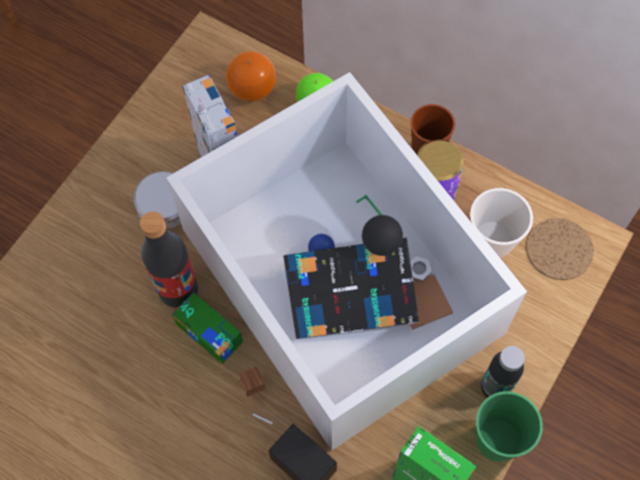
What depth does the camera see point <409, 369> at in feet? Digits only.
4
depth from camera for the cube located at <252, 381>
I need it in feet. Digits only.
5
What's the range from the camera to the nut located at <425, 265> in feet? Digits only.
5
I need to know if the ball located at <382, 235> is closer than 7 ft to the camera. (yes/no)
yes
